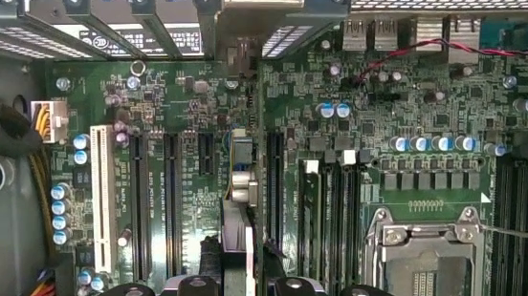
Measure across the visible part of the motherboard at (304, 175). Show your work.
Physical span ≈ 27.5 cm
Endpoints: (53, 154), (496, 192)
Apparent span = sqrt((496 - 53)^2 + (192 - 154)^2) = 445 px
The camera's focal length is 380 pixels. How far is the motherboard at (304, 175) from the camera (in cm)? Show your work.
Depth = focal length * physical span / apparent span = 380 * 27.5 / 445 = 23.5 cm
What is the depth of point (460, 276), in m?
0.235
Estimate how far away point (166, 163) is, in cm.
22.8
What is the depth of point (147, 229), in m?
0.230
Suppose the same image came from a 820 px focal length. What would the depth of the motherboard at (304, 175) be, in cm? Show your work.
Depth = focal length * physical span / apparent span = 820 * 27.5 / 445 = 50.7 cm
